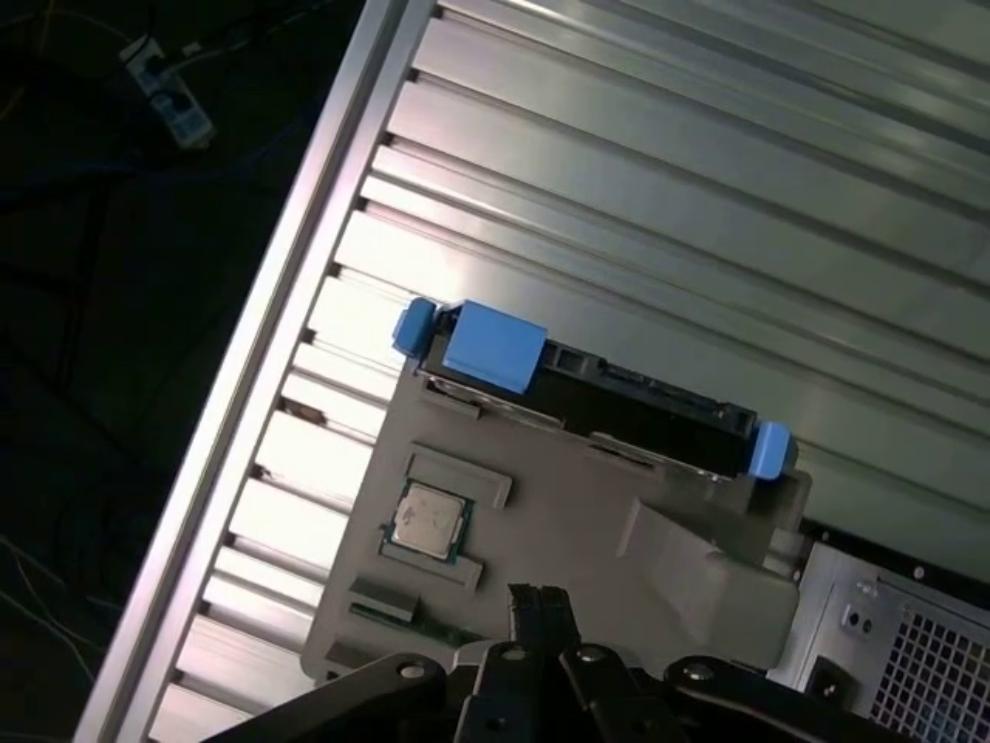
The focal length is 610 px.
Does the small square silver processor chip have a width larger than 2 centimeters? -> yes
